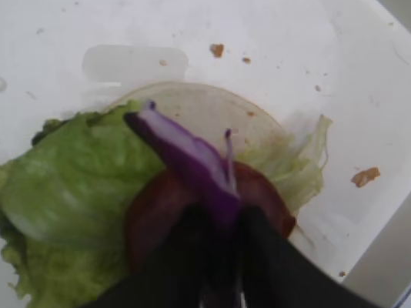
depth at the reddish-brown meat patty located at [154, 211] - 12.0 cm
the purple cabbage strip located at [193, 157] camera range - 11.0 cm
more remote of pixel [381, 179] and pixel [0, 233] - pixel [381, 179]
pixel [285, 241] camera depth - 9.4 cm
distance camera to pixel [71, 222] - 11.9 cm
closer to viewer pixel [282, 5] vs pixel [279, 242] - pixel [279, 242]
spatial distance pixel [0, 233] to pixel [381, 179] - 15.5 cm
